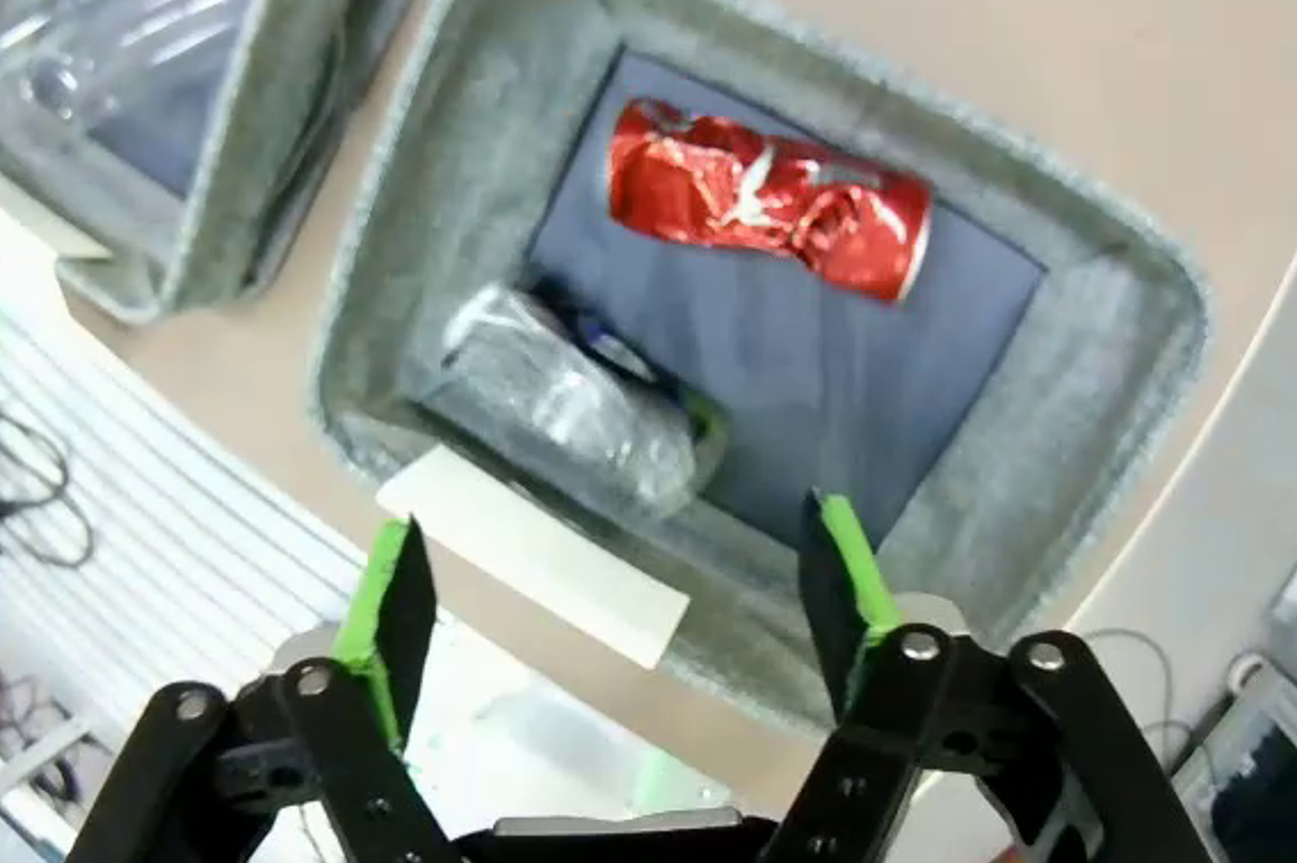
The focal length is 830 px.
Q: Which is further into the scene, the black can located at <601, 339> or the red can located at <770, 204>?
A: The black can
